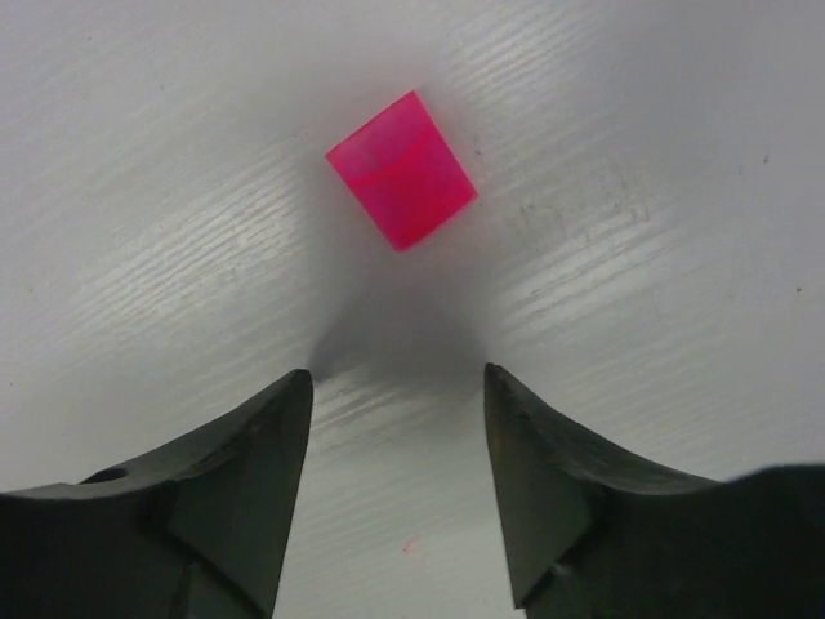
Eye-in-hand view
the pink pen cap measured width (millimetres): 26
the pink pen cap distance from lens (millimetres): 126
